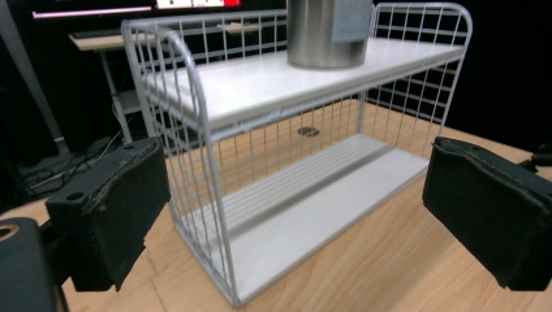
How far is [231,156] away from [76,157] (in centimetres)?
185.3

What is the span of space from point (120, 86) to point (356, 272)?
79.91 inches

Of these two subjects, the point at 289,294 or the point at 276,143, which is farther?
the point at 276,143

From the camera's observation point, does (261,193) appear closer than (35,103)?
Yes

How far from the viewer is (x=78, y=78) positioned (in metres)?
1.75

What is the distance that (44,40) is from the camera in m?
1.59

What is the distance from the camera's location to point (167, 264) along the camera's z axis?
32.5 centimetres

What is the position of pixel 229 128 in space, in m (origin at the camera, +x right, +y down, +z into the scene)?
(-0.032, -0.020, 0.196)

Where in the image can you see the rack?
[201, 130]

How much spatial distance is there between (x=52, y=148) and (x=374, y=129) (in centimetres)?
209.9

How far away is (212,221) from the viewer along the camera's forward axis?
370 mm

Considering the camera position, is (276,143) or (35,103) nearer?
(276,143)

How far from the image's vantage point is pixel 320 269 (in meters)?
0.31

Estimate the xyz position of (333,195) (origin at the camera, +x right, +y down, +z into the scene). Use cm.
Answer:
(8.2, 5.6, 40.3)

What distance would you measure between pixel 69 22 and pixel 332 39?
193.5 cm

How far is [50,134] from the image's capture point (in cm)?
181.5

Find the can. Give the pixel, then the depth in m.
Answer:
(326, 33), 0.269 m

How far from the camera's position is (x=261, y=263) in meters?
0.31

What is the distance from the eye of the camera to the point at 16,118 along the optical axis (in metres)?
1.67
